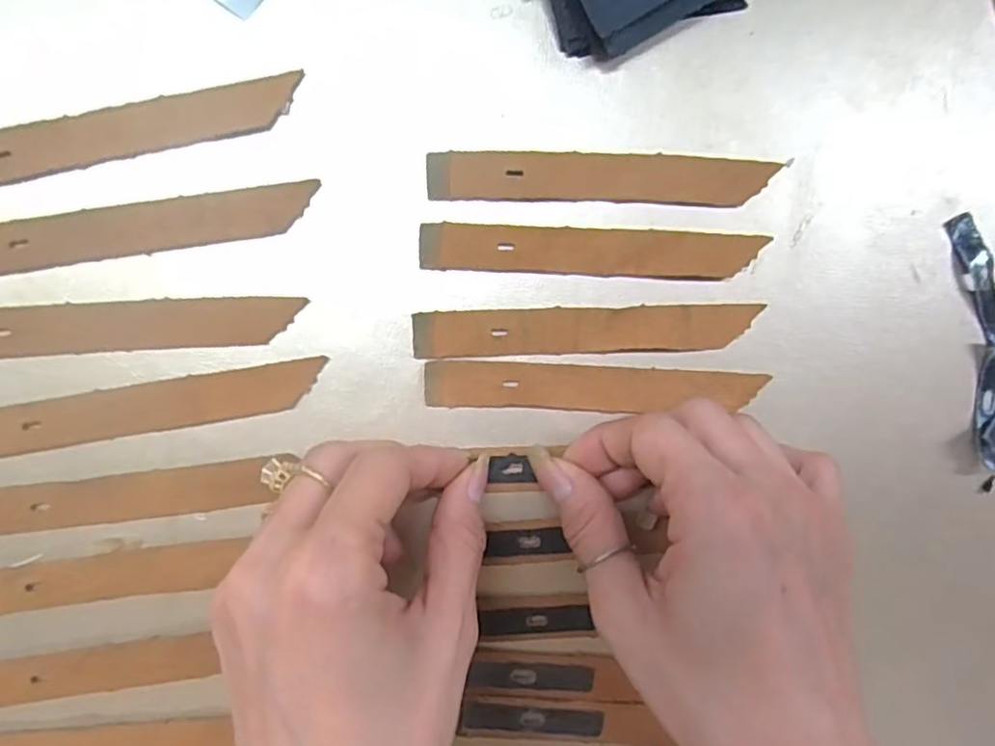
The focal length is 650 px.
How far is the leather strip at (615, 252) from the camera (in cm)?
23.3
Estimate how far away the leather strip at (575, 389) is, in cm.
23.7
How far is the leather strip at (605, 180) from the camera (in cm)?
23.2
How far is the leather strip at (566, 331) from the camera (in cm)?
23.5
